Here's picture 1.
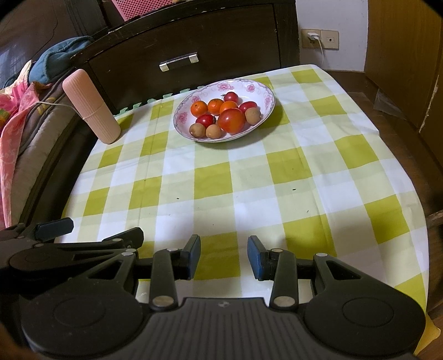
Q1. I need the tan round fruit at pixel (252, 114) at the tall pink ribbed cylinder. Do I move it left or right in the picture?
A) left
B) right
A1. A)

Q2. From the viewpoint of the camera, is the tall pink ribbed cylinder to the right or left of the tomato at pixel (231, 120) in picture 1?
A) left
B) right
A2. A)

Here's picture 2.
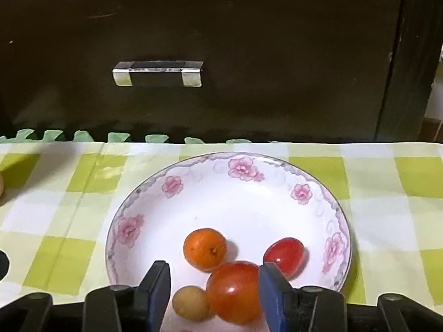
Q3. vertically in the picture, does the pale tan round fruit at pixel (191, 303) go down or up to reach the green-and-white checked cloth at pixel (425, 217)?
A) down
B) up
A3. B)

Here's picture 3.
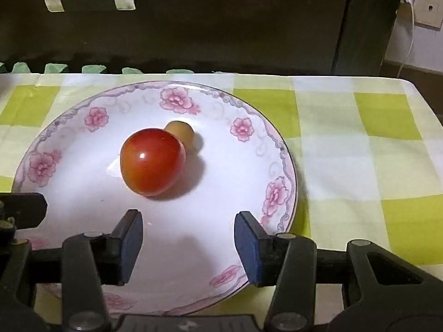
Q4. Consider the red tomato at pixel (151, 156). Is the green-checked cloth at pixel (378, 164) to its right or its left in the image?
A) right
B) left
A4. A)

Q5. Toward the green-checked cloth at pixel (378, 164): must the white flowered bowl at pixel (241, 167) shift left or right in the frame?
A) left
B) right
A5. B)

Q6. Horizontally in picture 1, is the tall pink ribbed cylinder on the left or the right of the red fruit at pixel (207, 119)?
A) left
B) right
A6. A)

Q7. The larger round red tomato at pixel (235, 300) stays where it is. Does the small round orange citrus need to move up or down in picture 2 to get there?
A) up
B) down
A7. B)

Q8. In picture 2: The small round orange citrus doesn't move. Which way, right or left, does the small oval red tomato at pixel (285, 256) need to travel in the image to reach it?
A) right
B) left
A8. B)

